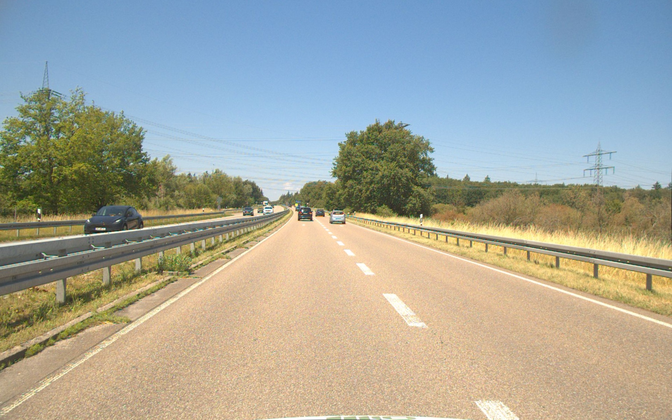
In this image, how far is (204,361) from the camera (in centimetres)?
573

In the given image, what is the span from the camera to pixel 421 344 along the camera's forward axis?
6.50m

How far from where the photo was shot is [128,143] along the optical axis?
64923 millimetres

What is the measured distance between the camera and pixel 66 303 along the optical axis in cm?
855

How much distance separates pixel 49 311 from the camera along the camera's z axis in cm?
734

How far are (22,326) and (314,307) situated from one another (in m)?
4.00

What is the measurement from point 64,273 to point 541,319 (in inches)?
269

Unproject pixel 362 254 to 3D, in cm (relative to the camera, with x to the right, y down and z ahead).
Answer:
(76, 162, 1999)

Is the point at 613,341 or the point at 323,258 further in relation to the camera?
the point at 323,258

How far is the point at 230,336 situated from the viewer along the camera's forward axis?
6839 millimetres

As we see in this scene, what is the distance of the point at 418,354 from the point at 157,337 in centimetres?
309

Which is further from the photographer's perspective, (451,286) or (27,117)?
(27,117)

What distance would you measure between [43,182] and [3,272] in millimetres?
50067

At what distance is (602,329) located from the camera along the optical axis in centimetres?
755

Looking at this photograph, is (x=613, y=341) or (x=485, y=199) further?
(x=485, y=199)

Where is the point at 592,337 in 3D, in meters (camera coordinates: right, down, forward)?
(3.09, 1.54, 6.96)

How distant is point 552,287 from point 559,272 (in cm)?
191

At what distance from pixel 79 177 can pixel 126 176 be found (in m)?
13.2

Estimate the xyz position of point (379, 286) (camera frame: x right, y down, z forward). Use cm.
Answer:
(77, 154, 1138)

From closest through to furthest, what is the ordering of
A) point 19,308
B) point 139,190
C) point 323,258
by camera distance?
point 19,308 < point 323,258 < point 139,190

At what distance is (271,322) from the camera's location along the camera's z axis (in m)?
7.77

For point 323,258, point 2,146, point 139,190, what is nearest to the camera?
point 323,258

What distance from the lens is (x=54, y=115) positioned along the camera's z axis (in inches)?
2065
